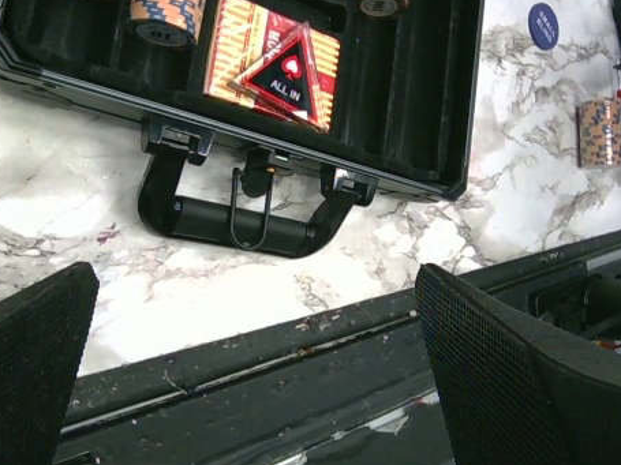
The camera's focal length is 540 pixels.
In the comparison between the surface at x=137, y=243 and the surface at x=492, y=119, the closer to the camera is the surface at x=137, y=243.
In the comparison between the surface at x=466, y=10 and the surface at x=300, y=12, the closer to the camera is the surface at x=300, y=12.
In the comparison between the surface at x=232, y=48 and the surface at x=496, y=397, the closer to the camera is the surface at x=496, y=397.
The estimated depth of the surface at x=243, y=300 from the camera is 35.1 centimetres.
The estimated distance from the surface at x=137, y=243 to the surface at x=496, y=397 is 25.0 centimetres.
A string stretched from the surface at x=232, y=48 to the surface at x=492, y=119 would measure 28.5 centimetres.
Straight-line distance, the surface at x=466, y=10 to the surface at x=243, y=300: 28.0 centimetres.
